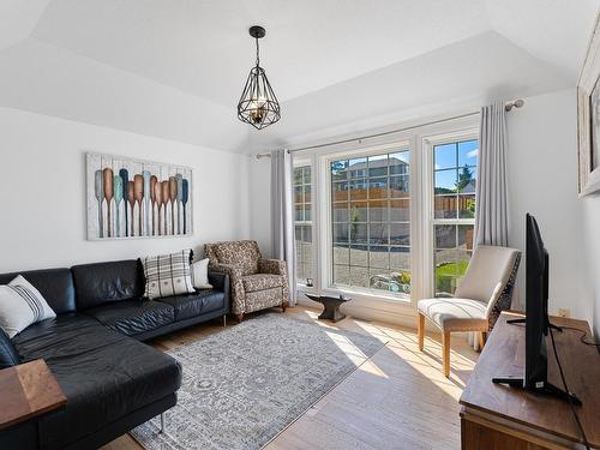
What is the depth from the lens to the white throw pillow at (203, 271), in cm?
349.2
